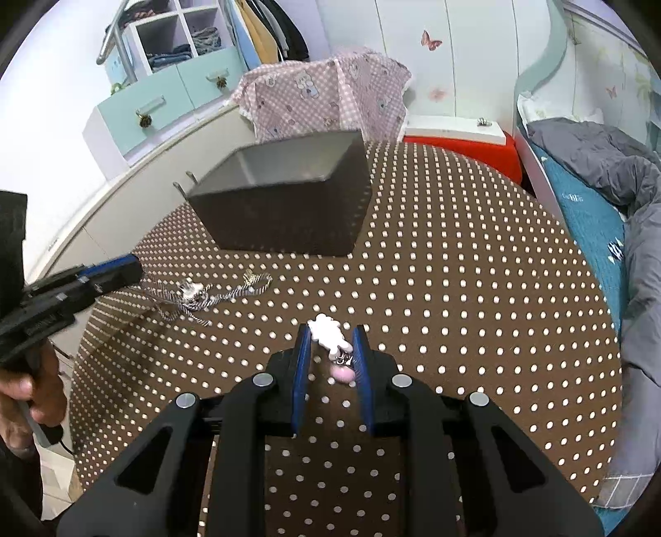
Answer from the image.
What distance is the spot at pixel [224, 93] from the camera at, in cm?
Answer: ~87.5 cm
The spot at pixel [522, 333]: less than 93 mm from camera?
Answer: No
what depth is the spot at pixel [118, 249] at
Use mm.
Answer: ~592 mm
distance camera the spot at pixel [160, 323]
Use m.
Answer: ~0.195 m
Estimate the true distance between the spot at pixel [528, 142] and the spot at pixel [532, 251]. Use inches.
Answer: ~48.0 in
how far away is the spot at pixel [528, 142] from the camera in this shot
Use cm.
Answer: ~83.8 cm
